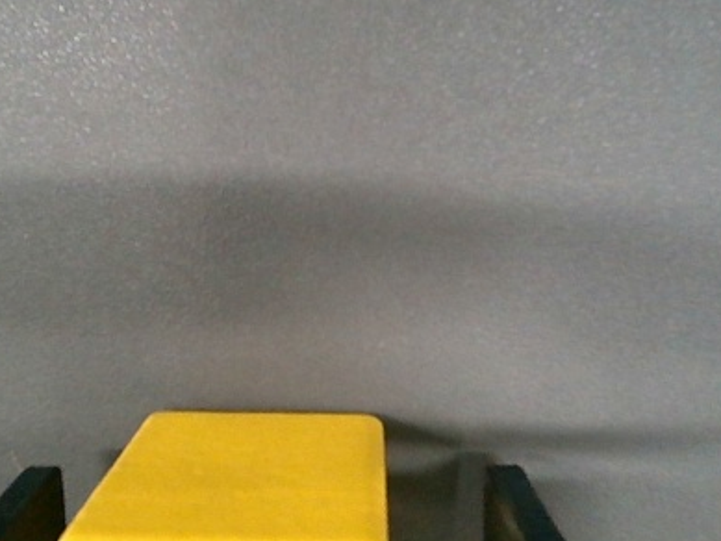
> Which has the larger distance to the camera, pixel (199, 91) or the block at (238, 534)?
Pixel (199, 91)
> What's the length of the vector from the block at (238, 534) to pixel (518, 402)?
7 cm
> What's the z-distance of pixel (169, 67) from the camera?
14 cm
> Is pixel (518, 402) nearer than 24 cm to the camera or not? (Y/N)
Y
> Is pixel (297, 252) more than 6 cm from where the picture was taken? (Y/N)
Y
